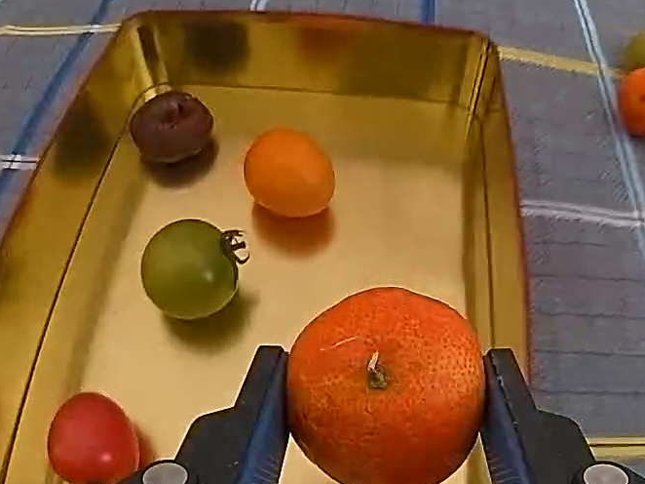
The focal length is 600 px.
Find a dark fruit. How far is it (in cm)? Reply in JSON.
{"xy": [170, 130], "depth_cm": 25.2}
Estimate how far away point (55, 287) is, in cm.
21.7
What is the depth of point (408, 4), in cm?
35.4
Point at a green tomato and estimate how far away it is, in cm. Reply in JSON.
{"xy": [192, 262], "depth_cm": 20.0}
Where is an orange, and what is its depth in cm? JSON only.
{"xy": [387, 389], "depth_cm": 9.9}
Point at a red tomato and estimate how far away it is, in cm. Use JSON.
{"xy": [94, 447], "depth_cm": 16.0}
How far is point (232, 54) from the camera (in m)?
0.28
